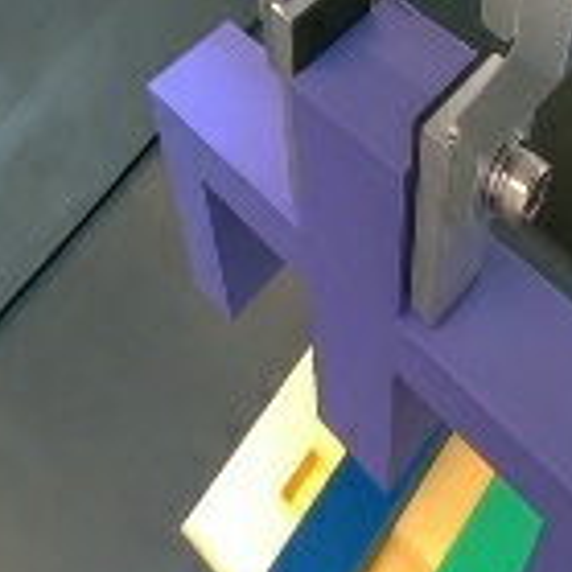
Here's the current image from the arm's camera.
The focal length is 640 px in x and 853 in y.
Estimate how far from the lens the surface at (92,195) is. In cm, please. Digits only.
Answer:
55.3
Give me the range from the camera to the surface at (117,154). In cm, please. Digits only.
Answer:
56.0
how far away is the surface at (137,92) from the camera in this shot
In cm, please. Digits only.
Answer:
56.4
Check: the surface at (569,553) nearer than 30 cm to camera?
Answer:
yes
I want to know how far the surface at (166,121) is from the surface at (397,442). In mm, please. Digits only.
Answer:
96
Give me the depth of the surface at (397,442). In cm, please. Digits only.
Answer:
17.8
